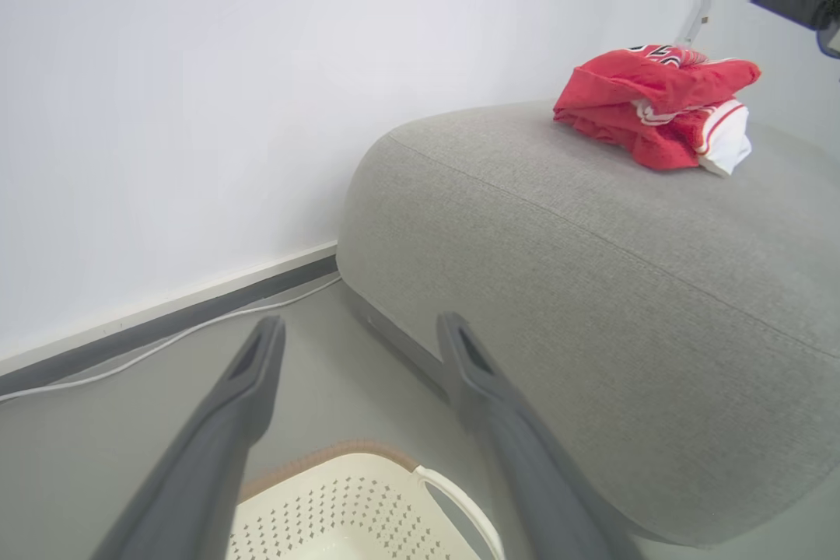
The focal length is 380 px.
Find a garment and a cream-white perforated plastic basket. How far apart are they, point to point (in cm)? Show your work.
Garment: at (649, 99), depth: about 34.3 cm
Cream-white perforated plastic basket: at (344, 506), depth: about 39.1 cm
Offset across the image: about 49.6 cm
Depth offset = 39.1 - 34.3 = 4.8 cm
Total distance = sqrt(offset across the image^2 + depth offset^2) = sqrt(49.6^2 + 4.8^2) = 49.8 cm
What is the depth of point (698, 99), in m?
0.357
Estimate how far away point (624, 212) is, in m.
0.330
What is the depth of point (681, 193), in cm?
34.8
